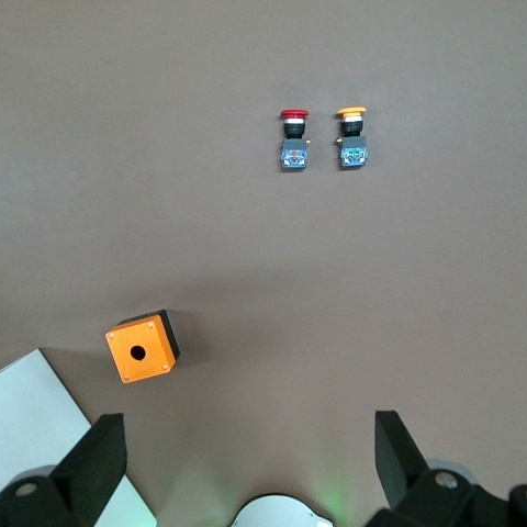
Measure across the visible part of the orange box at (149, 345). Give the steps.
Physical size ≈ 8.8 cm
Opposite edges: (113, 357), (174, 337)
Size in the image = √((174 − 113)² + (357 − 337)²) = 64 px
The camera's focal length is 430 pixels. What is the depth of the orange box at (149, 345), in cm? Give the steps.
Distance = focal length × physical size ÷ size in the image = 430 × 8.8 ÷ 64 = 59.1 cm
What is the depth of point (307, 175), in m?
0.606
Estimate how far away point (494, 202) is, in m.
0.610
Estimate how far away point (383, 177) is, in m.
0.605
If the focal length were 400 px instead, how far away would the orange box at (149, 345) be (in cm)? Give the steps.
Distance = focal length × physical size ÷ size in the image = 400 × 8.8 ÷ 64 = 55.0 cm
